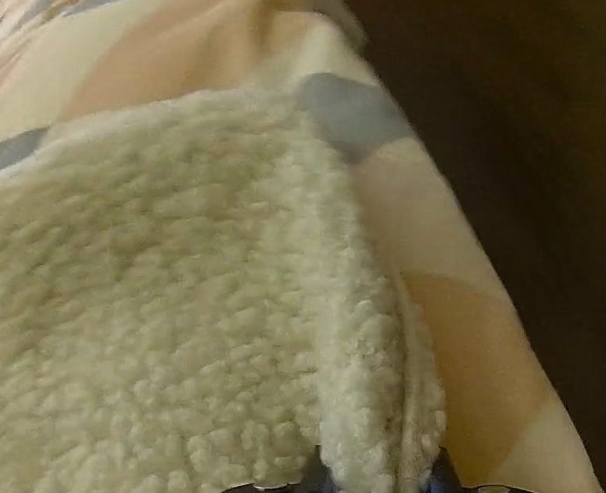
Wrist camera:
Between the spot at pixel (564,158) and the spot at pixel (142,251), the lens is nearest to the spot at pixel (142,251).
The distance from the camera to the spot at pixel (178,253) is 17.9 centimetres.
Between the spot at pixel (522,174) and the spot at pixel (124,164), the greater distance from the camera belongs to the spot at pixel (522,174).
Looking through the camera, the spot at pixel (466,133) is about 103.6 centimetres away.
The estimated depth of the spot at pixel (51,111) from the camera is 38.5 centimetres.
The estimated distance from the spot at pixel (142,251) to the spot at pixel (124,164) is 3.0 centimetres.
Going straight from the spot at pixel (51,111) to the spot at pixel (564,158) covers 81.8 centimetres.
